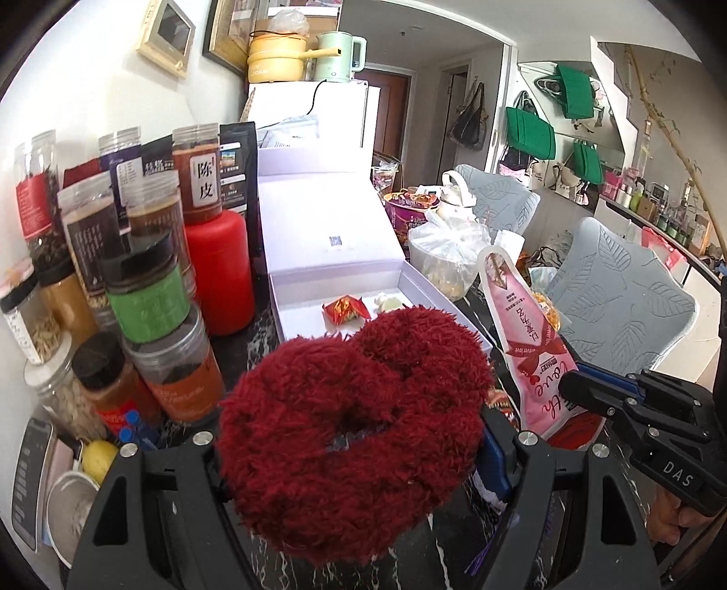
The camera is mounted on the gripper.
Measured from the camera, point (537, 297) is 40.7 cm away.
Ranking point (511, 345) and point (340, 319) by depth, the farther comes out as point (340, 319).
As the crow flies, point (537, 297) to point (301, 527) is 47.9 cm.
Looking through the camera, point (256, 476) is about 5.4 cm away.
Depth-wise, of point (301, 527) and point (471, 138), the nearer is point (301, 527).
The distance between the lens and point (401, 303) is 41.2 cm.
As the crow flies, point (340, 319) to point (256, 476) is 32.5 cm.
